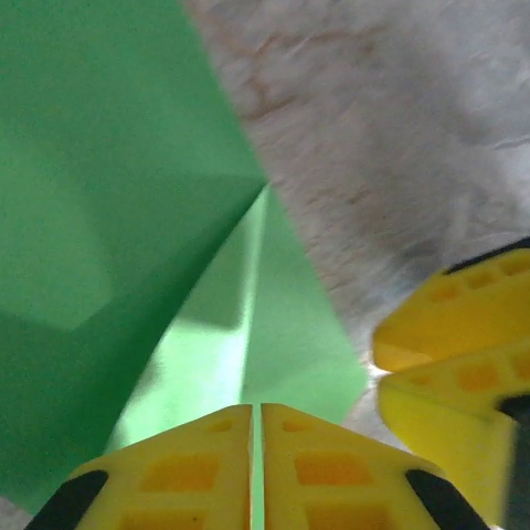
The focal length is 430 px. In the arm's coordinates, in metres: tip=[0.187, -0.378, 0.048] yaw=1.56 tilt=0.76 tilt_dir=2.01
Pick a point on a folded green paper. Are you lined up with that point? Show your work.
Folded green paper: pixel (33, 221)
Spot straight below the gripper: (181, 384)
Offset right in the picture ≈ -0.034 m
Offset up in the picture ≈ 0.045 m
Picture right, in the arm's axes = (cos(yaw), sin(yaw)) = (cos(1.56), sin(1.56)) = (0.011, 1.000)
Picture up, in the arm's axes = (-sin(yaw), cos(yaw)) = (-1.000, 0.011)
Move = offset right · picture right + offset up · picture up = -0.034 · (0.011, 1.000) + 0.045 · (-1.000, 0.011) = (-0.045, -0.034) m
Target = tip + move = (0.187, -0.378) + (-0.045, -0.034) = (0.142, -0.412) m
Distance to move = √((-0.045)² + (-0.034)²) = 0.056 m
Lined up (within 0.02 m)? 0.056 ≥ 0.02, so no
